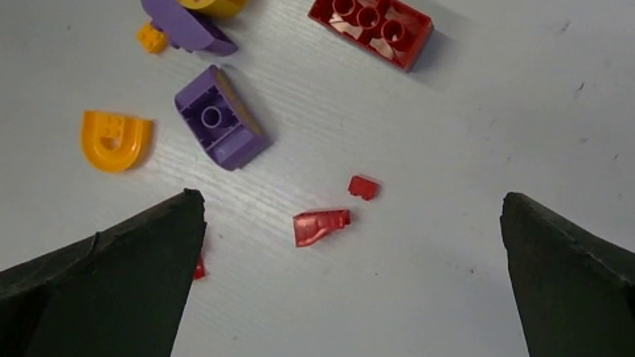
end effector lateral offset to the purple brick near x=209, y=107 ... Left by 0.094 m
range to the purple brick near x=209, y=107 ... 0.319 m
